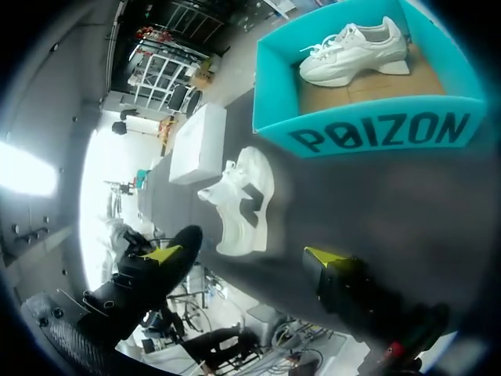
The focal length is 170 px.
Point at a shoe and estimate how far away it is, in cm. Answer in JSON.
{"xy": [240, 197], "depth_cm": 38.5}
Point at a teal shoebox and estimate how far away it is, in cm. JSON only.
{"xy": [317, 136], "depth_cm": 23.5}
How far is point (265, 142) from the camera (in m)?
0.458
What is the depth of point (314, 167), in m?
0.337
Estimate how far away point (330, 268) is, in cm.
7.0
